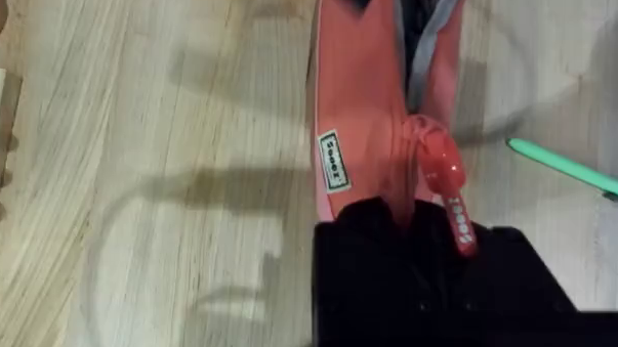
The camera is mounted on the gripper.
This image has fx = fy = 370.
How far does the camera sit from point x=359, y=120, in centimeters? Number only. 19
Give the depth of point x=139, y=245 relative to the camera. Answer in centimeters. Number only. 26
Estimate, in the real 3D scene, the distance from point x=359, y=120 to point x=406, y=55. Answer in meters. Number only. 0.04
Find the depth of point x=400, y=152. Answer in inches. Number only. 7
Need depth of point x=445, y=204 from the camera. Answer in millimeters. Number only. 169
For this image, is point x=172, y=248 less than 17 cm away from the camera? No.
